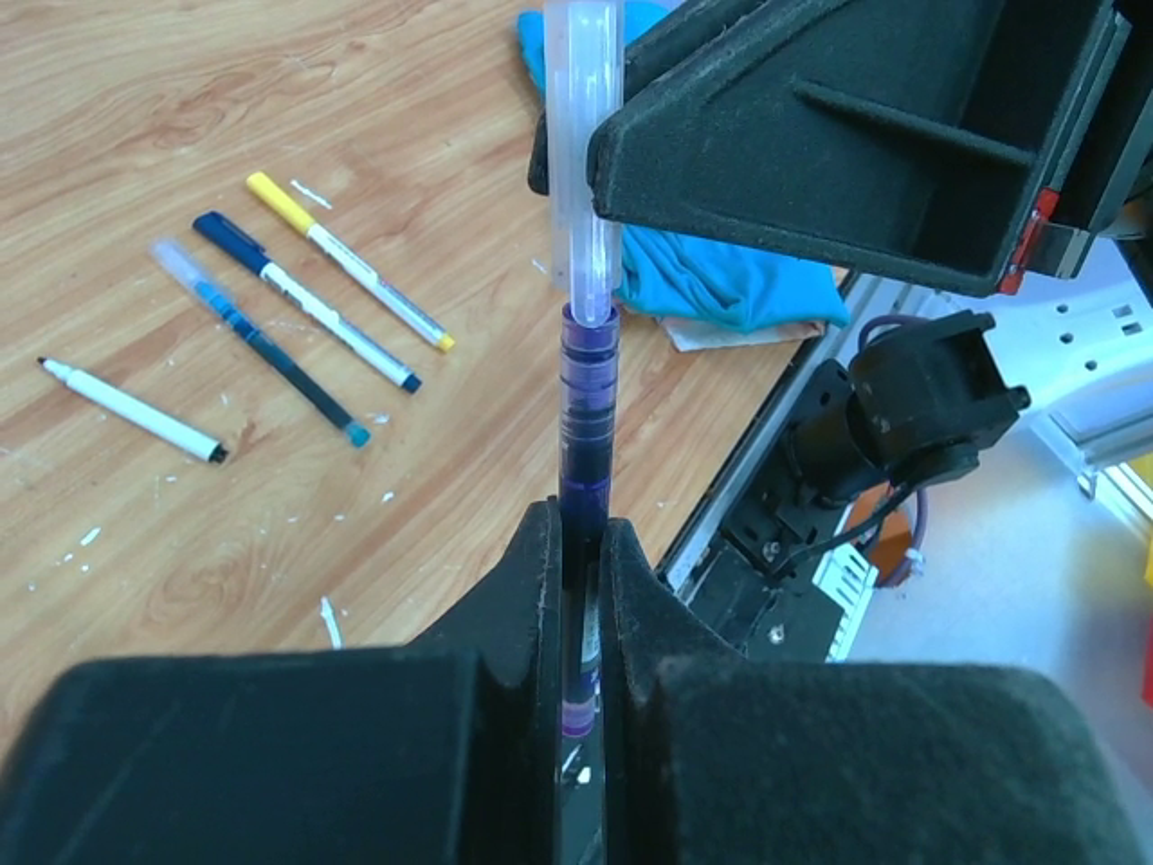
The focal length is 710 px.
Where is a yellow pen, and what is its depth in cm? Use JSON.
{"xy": [265, 190], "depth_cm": 38.2}
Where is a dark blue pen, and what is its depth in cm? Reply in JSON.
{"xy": [170, 253], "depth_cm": 34.9}
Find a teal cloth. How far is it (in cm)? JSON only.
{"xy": [743, 289], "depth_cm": 49.0}
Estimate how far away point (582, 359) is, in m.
0.112
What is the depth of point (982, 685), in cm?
3.4
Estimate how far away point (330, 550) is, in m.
0.332
